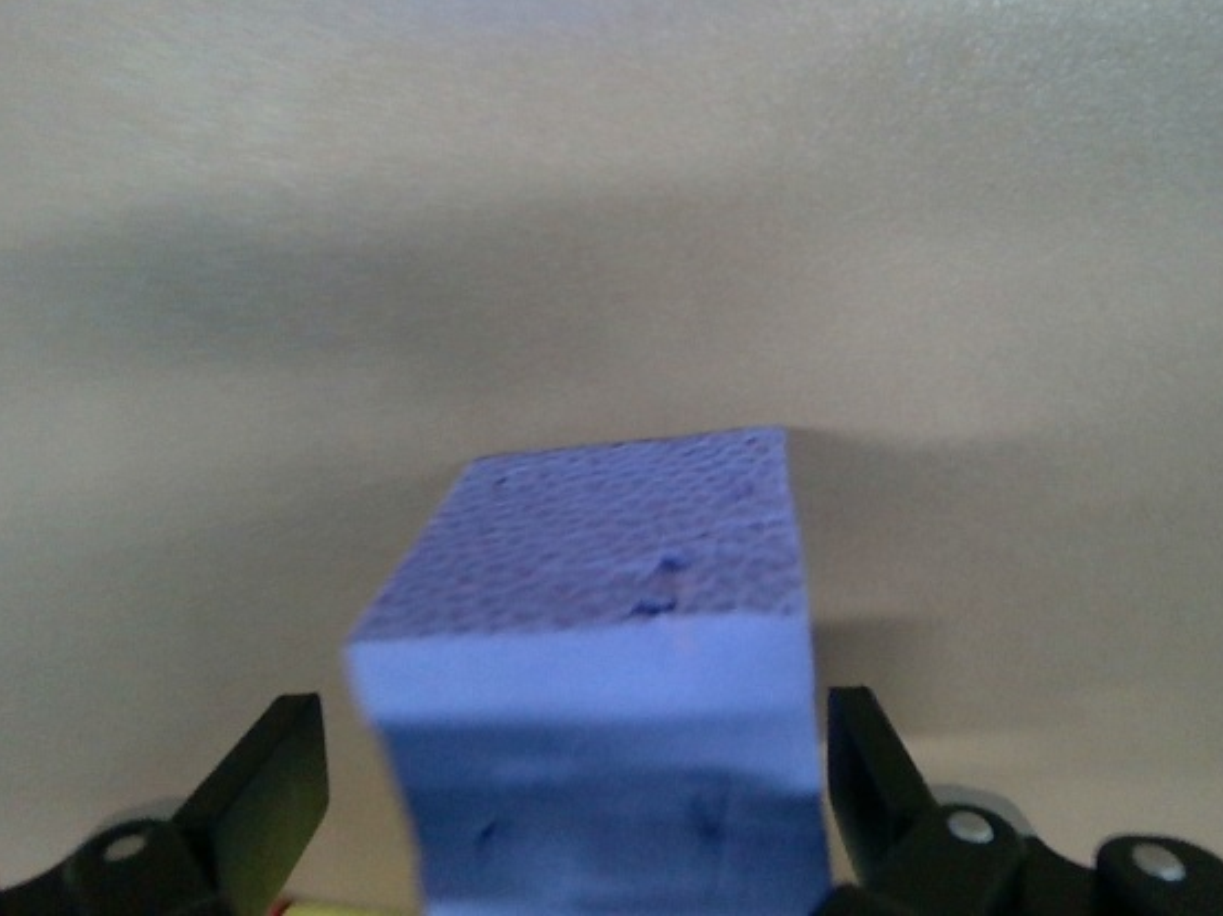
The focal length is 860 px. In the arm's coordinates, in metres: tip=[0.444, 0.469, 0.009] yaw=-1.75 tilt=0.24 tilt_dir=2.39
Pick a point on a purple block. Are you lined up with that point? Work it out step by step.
Purple block: pixel (579, 663)
Going straight down, the gripper lands at: (580, 700)
Gap right in the image ≈ 0.009 m
Gap up in the image ≈ 0.039 m
Image right, in the arm's axes = (cos(yaw), sin(yaw)) = (cos(-1.75), sin(-1.75)) = (-0.178, -0.984)
Image up, in the arm's axes = (-sin(yaw), cos(yaw)) = (0.984, -0.178)
Move = gap right × image right + gap up × image up = 0.009 × (-0.178, -0.984) + 0.039 × (0.984, -0.178) = (0.037, -0.016) m
Target = tip + move = (0.444, 0.469) + (0.037, -0.016) = (0.481, 0.453) m
Distance to move = √(0.037² + (-0.016)²) = 0.040 m
Lined up (within 0.02 m)? 0.040 ≥ 0.02, so no
